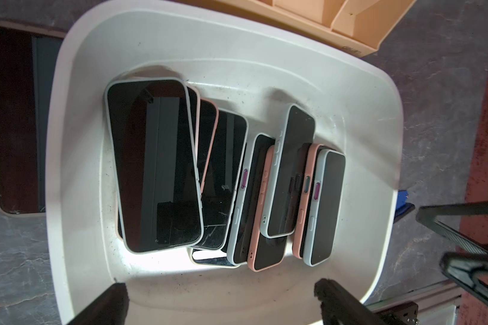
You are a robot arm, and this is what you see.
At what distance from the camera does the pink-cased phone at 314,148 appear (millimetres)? Roughly 262 millimetres.
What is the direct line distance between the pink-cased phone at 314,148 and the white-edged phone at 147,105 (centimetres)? Straight line: 20.6 centimetres.
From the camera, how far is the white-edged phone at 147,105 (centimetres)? Maybe 18.7 centimetres.
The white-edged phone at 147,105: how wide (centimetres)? Probably around 7.6 centimetres.
